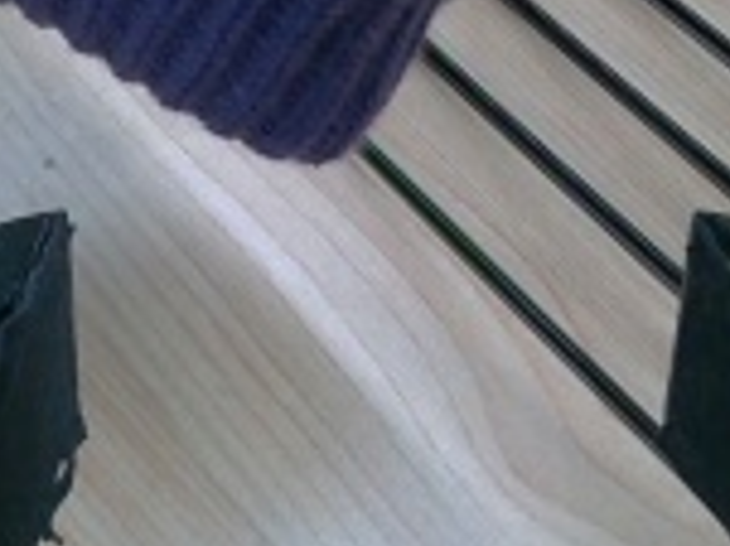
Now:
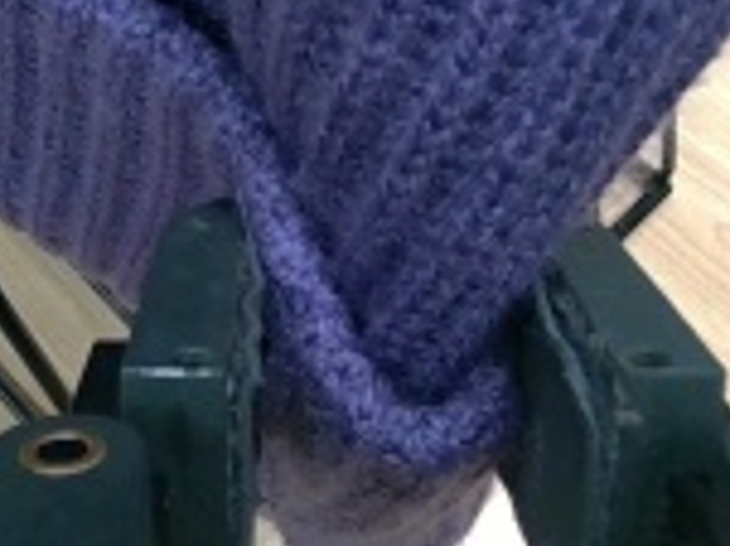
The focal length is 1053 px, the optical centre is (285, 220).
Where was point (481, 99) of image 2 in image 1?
moved
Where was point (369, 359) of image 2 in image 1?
moved
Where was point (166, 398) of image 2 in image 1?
on the gripper
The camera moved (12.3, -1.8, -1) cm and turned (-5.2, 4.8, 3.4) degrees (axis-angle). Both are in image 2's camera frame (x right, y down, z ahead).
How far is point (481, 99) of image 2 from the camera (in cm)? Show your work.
Match in image 1: it moved, so can't triangulate
Estimated depth ≈ 6.7 cm
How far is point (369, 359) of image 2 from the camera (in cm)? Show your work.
Match in image 1: it moved, so can't triangulate
Estimated depth ≈ 8.0 cm
